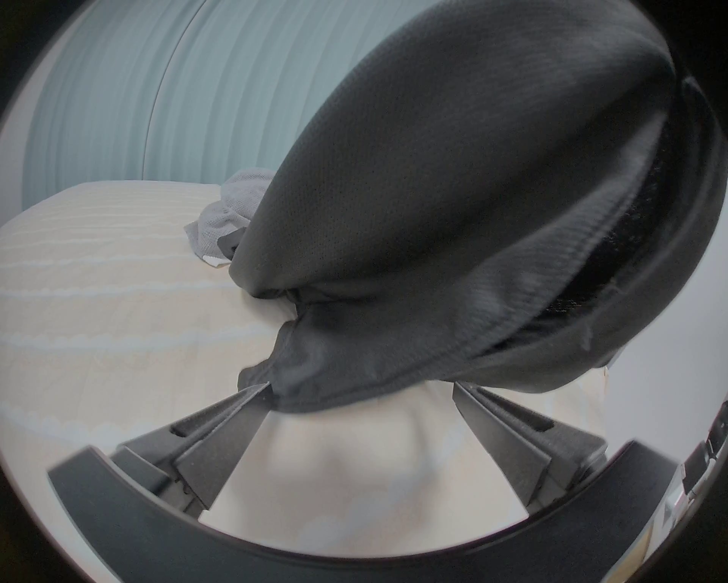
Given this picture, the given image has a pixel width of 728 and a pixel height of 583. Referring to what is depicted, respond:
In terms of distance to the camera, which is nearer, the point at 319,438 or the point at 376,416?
the point at 319,438

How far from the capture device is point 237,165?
94.2 centimetres

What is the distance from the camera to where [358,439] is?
104mm

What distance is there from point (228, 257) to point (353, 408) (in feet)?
0.729

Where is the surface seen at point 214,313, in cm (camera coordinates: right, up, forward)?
(-13.1, -1.9, 14.6)

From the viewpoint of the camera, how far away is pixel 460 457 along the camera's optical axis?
10.3cm

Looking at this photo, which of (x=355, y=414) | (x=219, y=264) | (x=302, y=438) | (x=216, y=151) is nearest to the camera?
(x=302, y=438)

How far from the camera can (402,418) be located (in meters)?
0.124

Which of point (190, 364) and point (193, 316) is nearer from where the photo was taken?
point (190, 364)

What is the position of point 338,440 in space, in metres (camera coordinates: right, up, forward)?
(-0.015, -0.089, 0.100)

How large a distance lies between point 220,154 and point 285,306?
1311mm

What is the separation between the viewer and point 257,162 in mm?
985

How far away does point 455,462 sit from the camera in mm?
100

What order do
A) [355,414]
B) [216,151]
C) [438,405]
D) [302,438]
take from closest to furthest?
[302,438] → [355,414] → [438,405] → [216,151]

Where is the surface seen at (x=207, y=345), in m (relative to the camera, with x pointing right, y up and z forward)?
(-0.115, -0.040, 0.119)

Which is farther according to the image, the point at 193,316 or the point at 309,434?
the point at 193,316

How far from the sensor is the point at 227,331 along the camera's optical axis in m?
0.137

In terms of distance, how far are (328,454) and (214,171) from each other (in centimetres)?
144.7

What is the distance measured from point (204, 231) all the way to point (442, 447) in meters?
0.323

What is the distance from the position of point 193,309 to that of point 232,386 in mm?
87

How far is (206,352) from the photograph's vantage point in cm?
11.4

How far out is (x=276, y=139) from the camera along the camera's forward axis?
0.958 meters

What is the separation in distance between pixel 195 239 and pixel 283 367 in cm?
22.1
